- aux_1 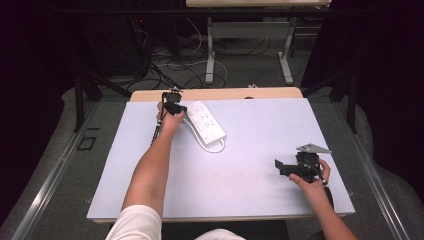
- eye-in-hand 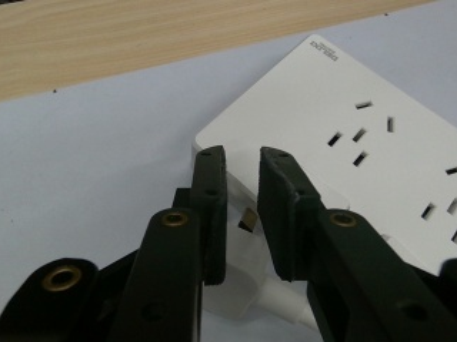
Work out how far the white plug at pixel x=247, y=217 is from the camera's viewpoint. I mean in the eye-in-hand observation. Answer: 10.8 cm
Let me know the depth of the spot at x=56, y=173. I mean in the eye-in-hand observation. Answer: 14.0 cm
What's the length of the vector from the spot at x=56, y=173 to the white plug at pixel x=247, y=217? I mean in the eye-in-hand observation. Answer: 9.2 cm
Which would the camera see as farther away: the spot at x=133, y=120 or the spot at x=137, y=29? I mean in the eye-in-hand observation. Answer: The spot at x=137, y=29
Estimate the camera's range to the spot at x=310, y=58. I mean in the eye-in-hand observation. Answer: 14.3 cm
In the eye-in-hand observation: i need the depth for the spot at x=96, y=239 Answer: 12.9 cm
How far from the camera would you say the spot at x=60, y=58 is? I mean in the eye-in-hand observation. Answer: 19.0 cm
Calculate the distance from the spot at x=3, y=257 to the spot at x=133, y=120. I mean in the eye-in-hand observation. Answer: 8.1 cm
